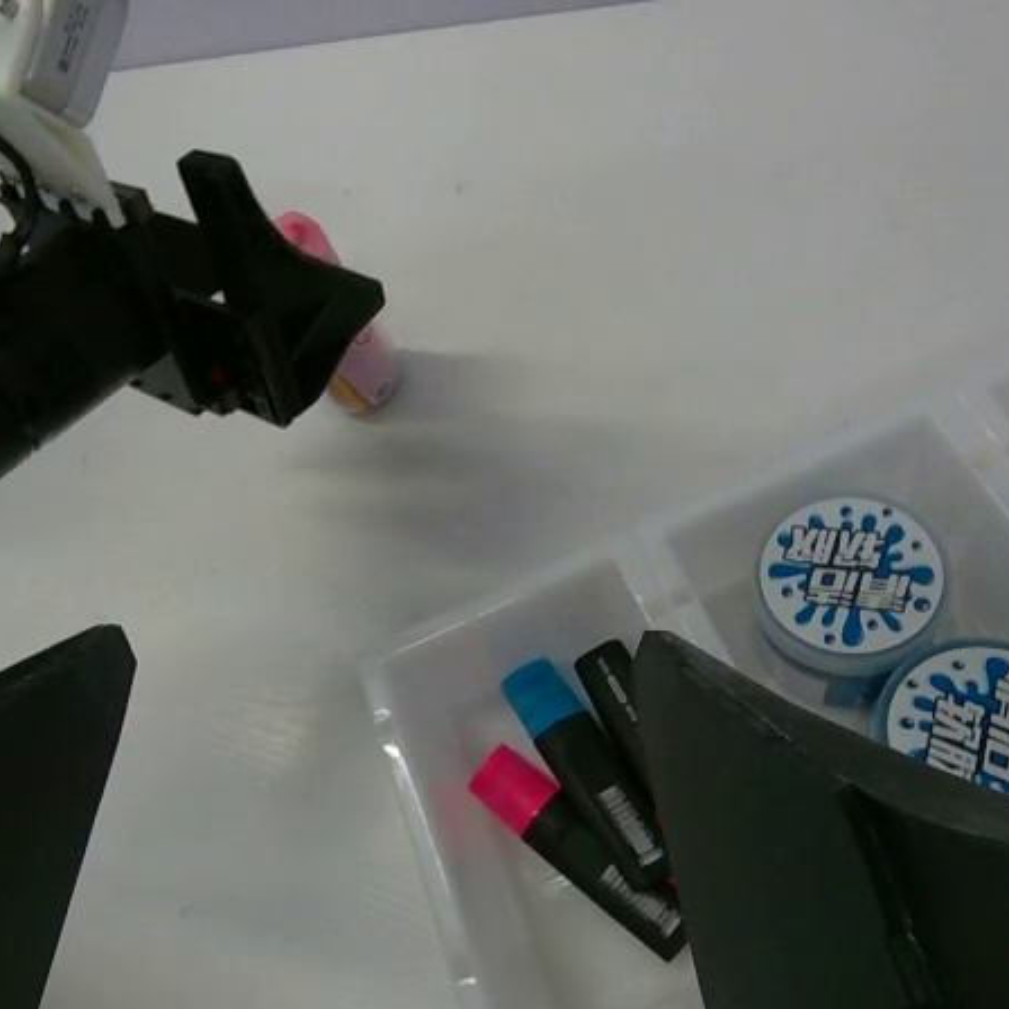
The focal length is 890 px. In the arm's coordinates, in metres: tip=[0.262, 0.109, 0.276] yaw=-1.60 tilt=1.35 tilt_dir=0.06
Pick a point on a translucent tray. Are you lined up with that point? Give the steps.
Translucent tray: pixel (1001, 462)
Where the gripper would land, going straight down: (623, 834)
Offset right in the picture ≈ 0.146 m
Offset up in the picture ≈ 0.106 m
Picture right, in the arm's axes = (cos(yaw), sin(yaw)) = (cos(-1.60), sin(-1.60)) = (-0.029, -1.000)
Picture up, in the arm's axes = (-sin(yaw), cos(yaw)) = (1.000, -0.029)
Move = offset right × picture right + offset up × picture up = 0.146 × (-0.029, -1.000) + 0.106 × (1.000, -0.029) = (0.102, -0.149) m
Target = tip + move = (0.262, 0.109) + (0.102, -0.149) = (0.364, -0.040) m
Distance to move = √(0.102² + (-0.149)²) = 0.181 m
Lined up (within 0.02 m)? 0.181 ≥ 0.02, so no
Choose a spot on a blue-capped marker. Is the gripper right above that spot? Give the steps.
Blue-capped marker: pixel (579, 755)
Where the gripper would land, going straight down: (623, 834)
Offset right in the picture ≈ -0.016 m
Offset up in the picture ≈ 0.033 m
Picture right, in the arm's axes = (cos(yaw), sin(yaw)) = (cos(-1.60), sin(-1.60)) = (-0.029, -1.000)
Picture up, in the arm's axes = (-sin(yaw), cos(yaw)) = (1.000, -0.029)
Move = offset right × picture right + offset up × picture up = -0.016 × (-0.029, -1.000) + 0.033 × (1.000, -0.029) = (0.033, 0.015) m
Target = tip + move = (0.262, 0.109) + (0.033, 0.015) = (0.295, 0.124) m
Distance to move = √(0.033² + 0.015²) = 0.036 m
Lined up (within 0.02 m)? 0.036 ≥ 0.02, so no
